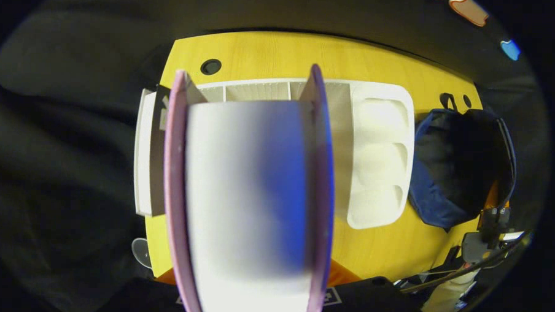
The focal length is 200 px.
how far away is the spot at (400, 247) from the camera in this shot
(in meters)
0.400 m.

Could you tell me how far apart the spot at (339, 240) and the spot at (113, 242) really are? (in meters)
0.943 m.

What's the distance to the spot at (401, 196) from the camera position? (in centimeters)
26.3 cm.

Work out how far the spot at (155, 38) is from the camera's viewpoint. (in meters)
0.352 m.

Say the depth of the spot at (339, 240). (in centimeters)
39.6 cm.

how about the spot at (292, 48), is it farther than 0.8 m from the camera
No.

